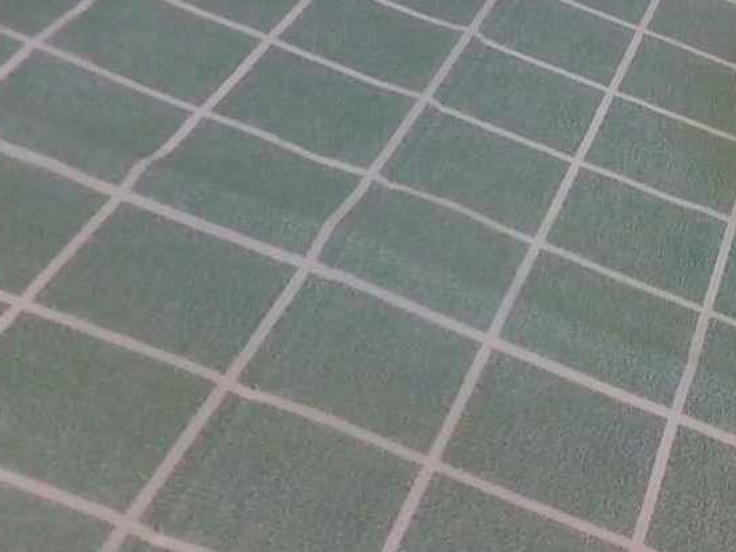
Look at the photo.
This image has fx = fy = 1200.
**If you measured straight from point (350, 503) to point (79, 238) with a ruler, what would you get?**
9.1 cm.

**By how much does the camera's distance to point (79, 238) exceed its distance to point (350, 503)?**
4.0 cm.

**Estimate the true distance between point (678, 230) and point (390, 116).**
8.5 cm.

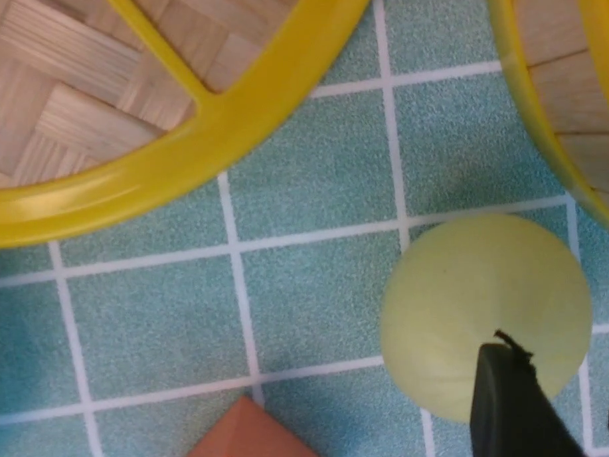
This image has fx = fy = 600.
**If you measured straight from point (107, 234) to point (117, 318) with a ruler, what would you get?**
2.4 cm.

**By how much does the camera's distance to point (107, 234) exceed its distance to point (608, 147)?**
4.2 cm.

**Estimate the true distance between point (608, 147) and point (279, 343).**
10.1 cm.

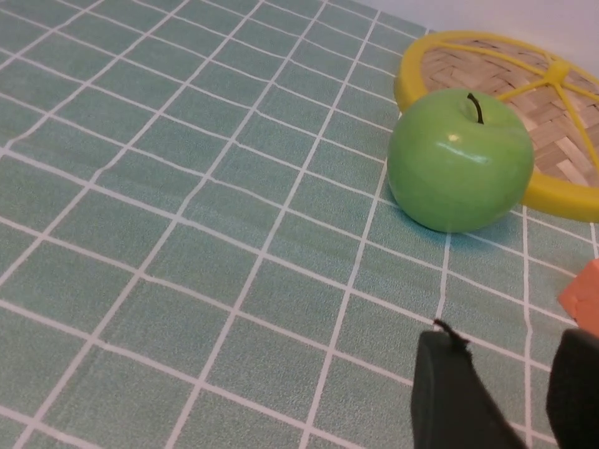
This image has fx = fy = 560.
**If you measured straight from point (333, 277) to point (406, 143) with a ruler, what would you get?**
8.4 cm.

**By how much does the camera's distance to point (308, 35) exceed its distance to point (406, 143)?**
15.6 cm.

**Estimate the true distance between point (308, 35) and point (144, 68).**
15.2 cm.

